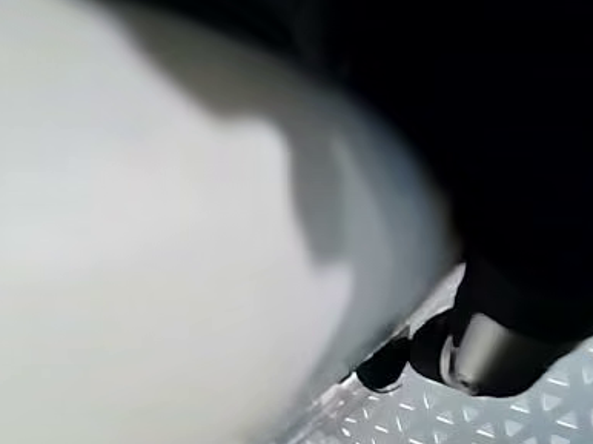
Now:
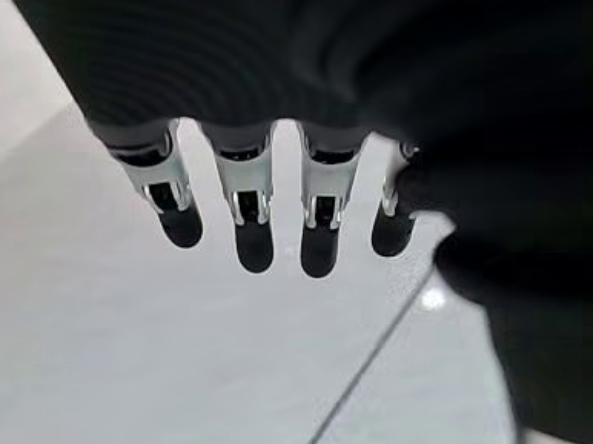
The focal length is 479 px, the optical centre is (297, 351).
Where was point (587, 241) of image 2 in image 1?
on the gripper
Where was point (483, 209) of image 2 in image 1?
on the gripper
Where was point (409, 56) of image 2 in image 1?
on the gripper
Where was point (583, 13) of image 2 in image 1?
on the gripper
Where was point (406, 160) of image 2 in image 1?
on the gripper
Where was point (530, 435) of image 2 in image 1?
on the gripper
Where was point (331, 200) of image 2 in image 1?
moved
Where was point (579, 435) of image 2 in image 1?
on the gripper
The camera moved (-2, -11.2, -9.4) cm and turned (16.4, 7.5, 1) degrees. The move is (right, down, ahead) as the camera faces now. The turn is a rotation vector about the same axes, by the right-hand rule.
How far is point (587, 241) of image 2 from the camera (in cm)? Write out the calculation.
In image 1: it moves with the camera, so can't triangulate
Estimated depth ≈ 5.0 cm
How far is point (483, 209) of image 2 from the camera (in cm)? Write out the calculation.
In image 1: it moves with the camera, so can't triangulate
Estimated depth ≈ 5.5 cm
